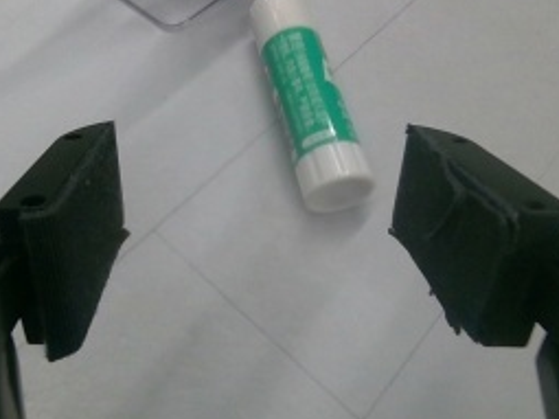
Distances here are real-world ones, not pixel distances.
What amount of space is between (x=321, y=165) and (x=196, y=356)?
0.07m

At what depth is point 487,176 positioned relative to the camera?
0.09m

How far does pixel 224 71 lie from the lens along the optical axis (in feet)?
0.68

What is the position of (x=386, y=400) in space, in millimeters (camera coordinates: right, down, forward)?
(32, 58, 150)

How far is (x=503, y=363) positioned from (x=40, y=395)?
14.5 cm

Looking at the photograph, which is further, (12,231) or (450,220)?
(450,220)

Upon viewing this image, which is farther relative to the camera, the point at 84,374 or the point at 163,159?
the point at 163,159

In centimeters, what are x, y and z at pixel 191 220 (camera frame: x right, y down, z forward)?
(-3.2, 0.4, 17.3)

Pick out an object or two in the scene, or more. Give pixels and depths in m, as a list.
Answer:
- glue stick (310,99): 0.172 m

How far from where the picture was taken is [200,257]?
16.6 centimetres

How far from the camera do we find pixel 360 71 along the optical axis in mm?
213

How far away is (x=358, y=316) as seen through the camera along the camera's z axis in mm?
161

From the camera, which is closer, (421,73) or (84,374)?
(84,374)

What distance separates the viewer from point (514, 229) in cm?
7.9

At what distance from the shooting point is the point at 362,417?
0.15 metres

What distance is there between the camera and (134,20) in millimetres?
219

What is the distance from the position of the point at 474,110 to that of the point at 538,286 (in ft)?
0.46

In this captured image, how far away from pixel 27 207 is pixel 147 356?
0.295 ft
